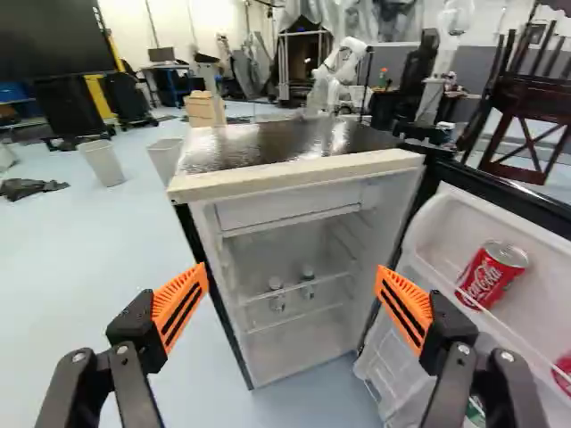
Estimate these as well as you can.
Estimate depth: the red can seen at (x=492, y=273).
28.6 cm.
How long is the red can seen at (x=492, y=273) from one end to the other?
10.7 cm.
